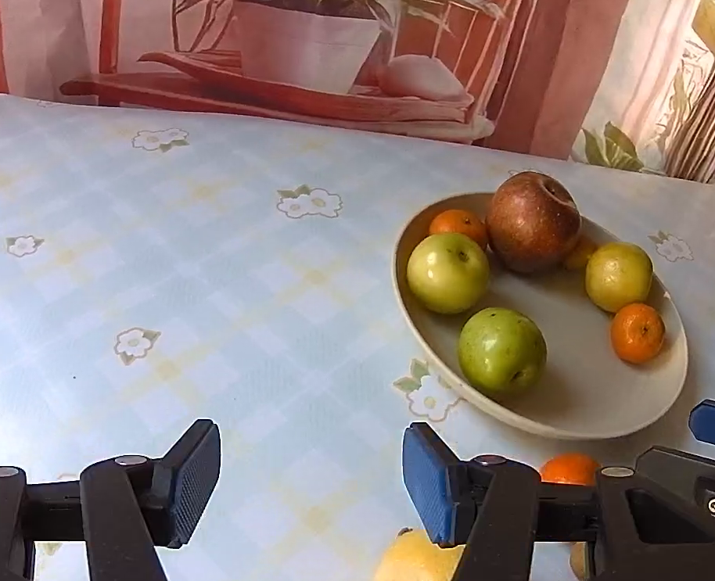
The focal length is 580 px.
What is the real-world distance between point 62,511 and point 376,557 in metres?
0.180

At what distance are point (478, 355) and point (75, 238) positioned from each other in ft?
0.825

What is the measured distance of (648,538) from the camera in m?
0.082

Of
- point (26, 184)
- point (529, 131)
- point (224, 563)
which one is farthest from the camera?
point (529, 131)

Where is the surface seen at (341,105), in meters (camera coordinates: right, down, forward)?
(-0.015, -0.188, 0.579)

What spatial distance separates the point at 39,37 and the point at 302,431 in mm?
489

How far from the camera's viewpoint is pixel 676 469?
18.6 centimetres

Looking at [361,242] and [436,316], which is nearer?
[436,316]

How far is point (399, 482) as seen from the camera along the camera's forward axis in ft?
0.870

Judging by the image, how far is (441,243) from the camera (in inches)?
12.54

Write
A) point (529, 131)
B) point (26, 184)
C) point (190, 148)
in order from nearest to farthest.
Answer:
1. point (26, 184)
2. point (190, 148)
3. point (529, 131)

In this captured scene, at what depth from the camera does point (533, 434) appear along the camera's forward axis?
0.296m

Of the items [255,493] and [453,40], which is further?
[453,40]

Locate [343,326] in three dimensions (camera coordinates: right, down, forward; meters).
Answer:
(-0.008, 0.020, 0.327)

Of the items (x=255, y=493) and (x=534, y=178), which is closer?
(x=255, y=493)

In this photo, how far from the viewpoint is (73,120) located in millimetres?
435

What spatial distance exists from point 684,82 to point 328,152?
45.3 cm

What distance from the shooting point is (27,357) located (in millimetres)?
271

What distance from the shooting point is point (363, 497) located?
0.257 metres

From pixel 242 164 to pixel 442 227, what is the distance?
16.1 cm

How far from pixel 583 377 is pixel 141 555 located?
0.994 ft

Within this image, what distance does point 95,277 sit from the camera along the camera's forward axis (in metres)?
0.319

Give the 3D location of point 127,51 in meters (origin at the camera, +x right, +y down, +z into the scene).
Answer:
(-0.231, -0.246, 0.530)
